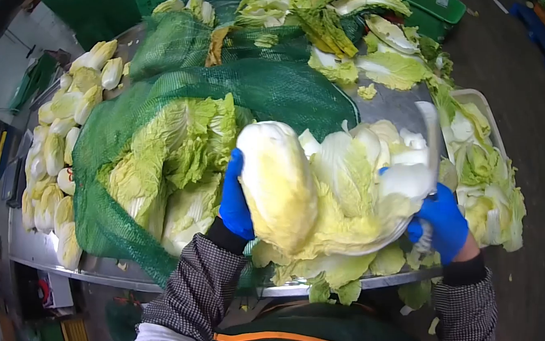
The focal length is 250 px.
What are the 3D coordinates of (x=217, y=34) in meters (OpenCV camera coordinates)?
(-0.150, -0.349, 0.566)

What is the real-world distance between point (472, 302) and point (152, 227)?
56.0 centimetres

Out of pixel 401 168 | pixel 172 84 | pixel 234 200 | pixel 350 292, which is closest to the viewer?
pixel 401 168

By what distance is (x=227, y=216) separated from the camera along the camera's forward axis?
35.9 centimetres

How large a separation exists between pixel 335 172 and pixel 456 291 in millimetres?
291

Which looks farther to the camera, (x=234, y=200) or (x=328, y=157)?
(x=328, y=157)

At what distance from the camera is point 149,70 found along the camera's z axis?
2.008 ft

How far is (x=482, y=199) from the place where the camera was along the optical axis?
0.564 metres

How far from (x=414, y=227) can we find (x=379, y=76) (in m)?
0.464

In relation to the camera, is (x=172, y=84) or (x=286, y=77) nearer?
(x=172, y=84)

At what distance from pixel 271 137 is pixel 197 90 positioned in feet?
0.850

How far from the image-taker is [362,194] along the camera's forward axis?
0.436 metres

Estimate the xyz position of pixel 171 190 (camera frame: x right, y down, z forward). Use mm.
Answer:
(-229, 40, 531)

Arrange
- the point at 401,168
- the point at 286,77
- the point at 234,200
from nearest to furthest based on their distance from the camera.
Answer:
the point at 401,168 → the point at 234,200 → the point at 286,77

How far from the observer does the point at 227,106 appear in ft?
1.534

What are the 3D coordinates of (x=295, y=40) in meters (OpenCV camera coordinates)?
(0.054, -0.373, 0.648)

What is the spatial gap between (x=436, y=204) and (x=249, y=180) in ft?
0.797

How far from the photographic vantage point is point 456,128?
704mm

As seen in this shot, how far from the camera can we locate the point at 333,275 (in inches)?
17.77

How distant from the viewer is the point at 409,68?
55.9cm

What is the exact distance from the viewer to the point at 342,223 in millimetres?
332

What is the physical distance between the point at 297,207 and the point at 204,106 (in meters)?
0.320
